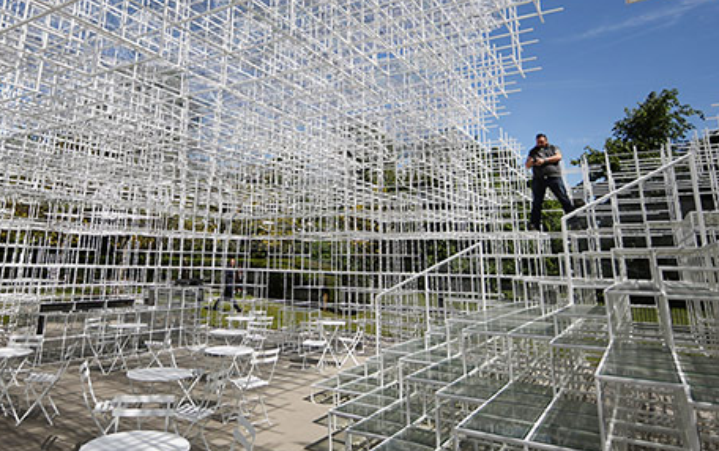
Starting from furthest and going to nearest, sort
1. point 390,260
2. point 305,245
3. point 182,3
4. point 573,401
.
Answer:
point 305,245
point 390,260
point 182,3
point 573,401

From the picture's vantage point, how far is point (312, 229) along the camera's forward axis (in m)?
13.3

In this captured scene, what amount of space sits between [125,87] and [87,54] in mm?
868

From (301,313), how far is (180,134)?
6852 millimetres

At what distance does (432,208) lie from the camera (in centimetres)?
1206

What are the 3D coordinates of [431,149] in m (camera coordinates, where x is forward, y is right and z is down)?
(10.49, 1.55, -1.77)

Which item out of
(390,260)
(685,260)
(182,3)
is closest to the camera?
(182,3)

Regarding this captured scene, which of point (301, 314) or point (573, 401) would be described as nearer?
point (573, 401)

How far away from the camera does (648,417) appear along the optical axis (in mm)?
7434

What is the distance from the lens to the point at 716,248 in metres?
4.72

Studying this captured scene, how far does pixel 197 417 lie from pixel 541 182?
6.02 m

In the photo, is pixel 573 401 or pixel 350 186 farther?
pixel 350 186

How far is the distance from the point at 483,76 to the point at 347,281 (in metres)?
6.36

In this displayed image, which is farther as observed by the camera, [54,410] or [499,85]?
[499,85]

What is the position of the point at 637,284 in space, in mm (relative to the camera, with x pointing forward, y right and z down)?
(5524, 3026, 614)

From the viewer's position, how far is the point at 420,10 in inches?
243

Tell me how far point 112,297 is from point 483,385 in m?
11.7

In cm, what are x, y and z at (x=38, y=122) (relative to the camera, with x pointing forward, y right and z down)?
(820, -627, -202)

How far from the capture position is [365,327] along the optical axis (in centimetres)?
1261

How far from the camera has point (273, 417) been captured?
7274 mm

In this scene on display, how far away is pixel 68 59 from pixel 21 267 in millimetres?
7483

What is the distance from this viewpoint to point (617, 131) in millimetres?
25809

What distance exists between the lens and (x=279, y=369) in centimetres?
1056
